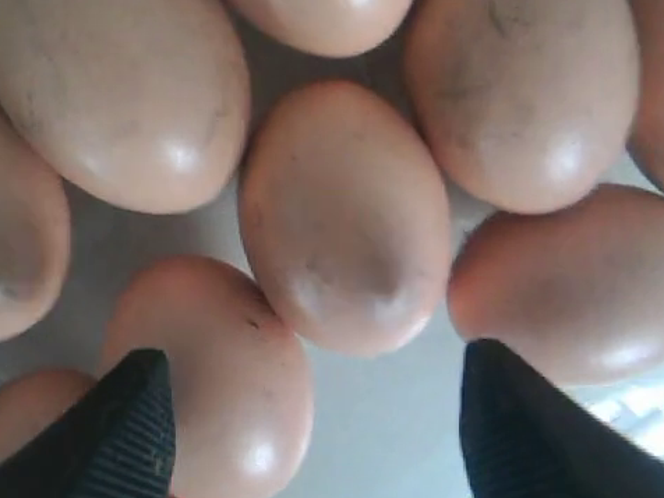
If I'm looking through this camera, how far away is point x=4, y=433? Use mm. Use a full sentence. The distance from the camera to point x=4, y=433 is 139 mm.
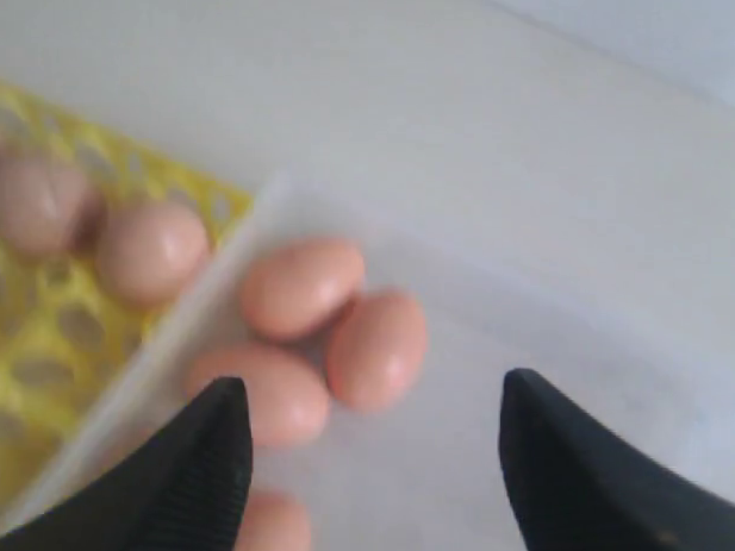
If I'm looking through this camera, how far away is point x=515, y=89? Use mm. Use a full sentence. The distance from the camera to point x=515, y=89 is 340 mm.
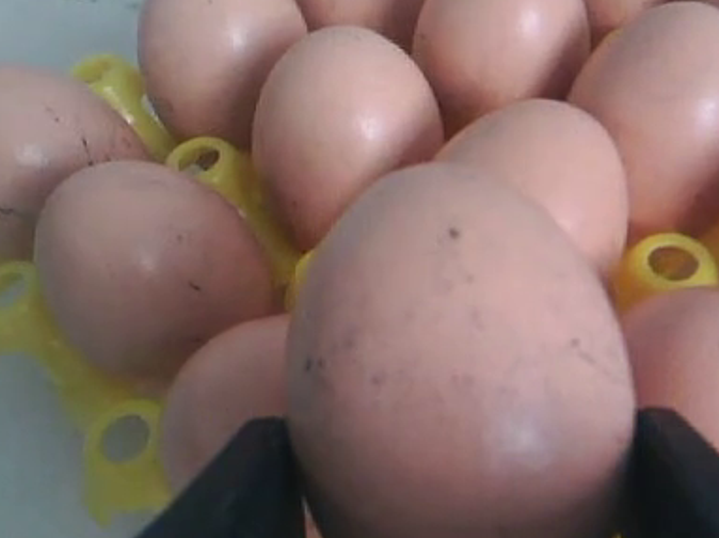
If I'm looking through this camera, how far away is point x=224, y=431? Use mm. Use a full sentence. The distance from the camera to point x=224, y=431 is 144 mm.
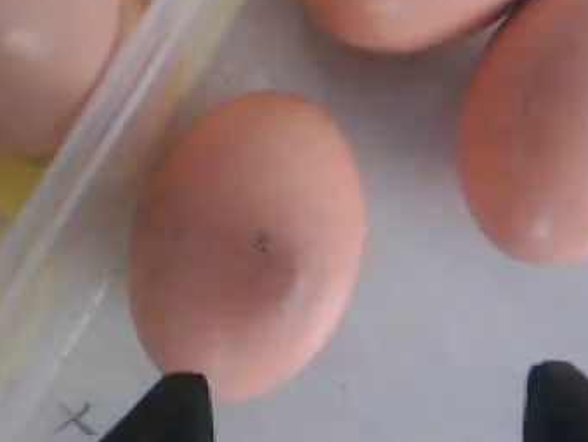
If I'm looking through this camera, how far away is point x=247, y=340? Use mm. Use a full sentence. The distance from the camera to point x=247, y=340 is 150 mm.
